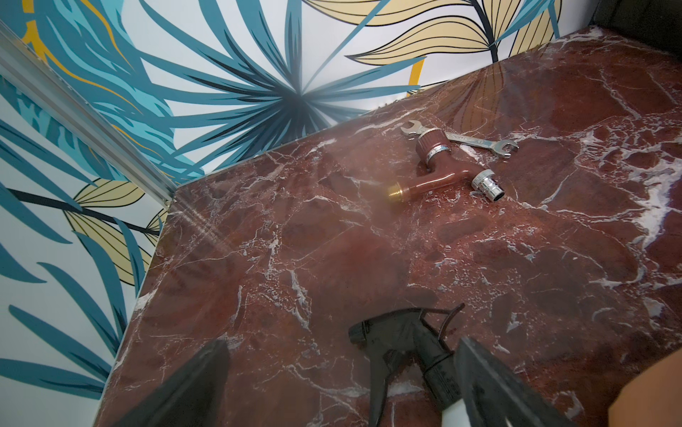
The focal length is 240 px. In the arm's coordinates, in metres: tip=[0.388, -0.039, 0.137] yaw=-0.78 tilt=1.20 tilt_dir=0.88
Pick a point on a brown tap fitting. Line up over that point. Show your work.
Brown tap fitting: pixel (439, 177)
Spot straight below the gripper: (376, 387)
Error right in the image ~ 0.091 m
Error up in the image ~ 0.178 m
Image right, in the arm's axes = (cos(yaw), sin(yaw)) = (cos(-0.78), sin(-0.78)) = (0.711, -0.703)
Image up, in the arm's axes = (-sin(yaw), cos(yaw)) = (0.703, 0.711)
Move = error right * image right + error up * image up = 0.091 * (0.711, -0.703) + 0.178 * (0.703, 0.711) = (0.190, 0.063) m
New position = tip + move = (0.388, -0.039) + (0.190, 0.063) = (0.578, 0.024) m
Distance to move = sqrt(0.190**2 + 0.063**2) = 0.200 m
Lined up before moving (within 0.02 m)? 0.200 >= 0.02, so no
